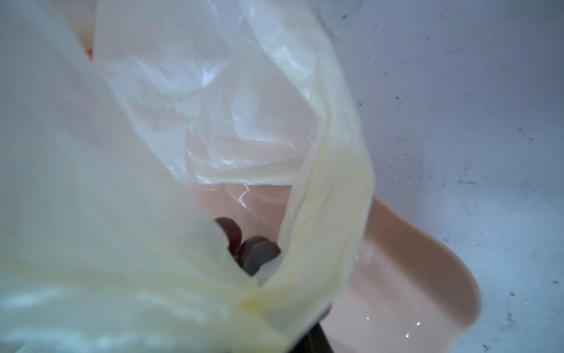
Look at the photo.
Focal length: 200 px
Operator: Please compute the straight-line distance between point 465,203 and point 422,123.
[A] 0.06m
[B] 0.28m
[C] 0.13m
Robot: A
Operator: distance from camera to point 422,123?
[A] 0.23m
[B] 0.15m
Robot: B
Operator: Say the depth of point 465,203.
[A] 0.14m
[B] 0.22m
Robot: A
